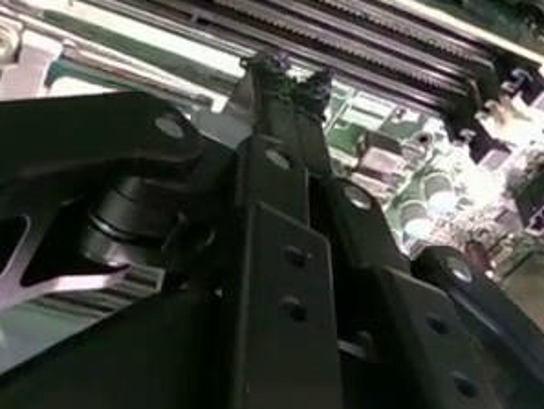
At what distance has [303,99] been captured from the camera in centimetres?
15.1

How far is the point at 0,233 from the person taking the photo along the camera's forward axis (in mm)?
94

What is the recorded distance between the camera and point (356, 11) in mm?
172

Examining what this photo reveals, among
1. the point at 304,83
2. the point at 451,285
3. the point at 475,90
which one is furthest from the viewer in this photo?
the point at 475,90

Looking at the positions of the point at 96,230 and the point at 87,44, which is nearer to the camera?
the point at 96,230

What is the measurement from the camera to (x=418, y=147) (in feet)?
0.670

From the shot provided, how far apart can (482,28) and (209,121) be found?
0.182ft

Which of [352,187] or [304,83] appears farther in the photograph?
[304,83]

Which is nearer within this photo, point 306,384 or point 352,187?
point 306,384

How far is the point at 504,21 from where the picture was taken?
5.92 inches

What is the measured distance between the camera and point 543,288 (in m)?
0.230

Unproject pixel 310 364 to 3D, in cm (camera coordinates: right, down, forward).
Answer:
(0.4, 1.6, 7.6)

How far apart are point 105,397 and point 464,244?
182 millimetres

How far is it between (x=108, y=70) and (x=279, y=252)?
101 millimetres

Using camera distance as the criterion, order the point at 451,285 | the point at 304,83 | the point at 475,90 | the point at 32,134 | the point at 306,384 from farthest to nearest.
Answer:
the point at 475,90
the point at 304,83
the point at 451,285
the point at 32,134
the point at 306,384

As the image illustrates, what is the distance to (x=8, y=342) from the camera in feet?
0.799

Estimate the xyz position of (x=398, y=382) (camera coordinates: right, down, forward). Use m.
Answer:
(0.014, 0.020, 0.087)

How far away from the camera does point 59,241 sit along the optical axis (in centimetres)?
10.5

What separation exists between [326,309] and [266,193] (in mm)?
26

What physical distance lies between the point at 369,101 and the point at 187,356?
126 millimetres

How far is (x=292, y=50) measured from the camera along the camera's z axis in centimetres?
17.4

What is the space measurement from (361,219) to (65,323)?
0.551ft

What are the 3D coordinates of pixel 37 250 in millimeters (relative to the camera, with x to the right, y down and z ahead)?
(-33, 6, 102)
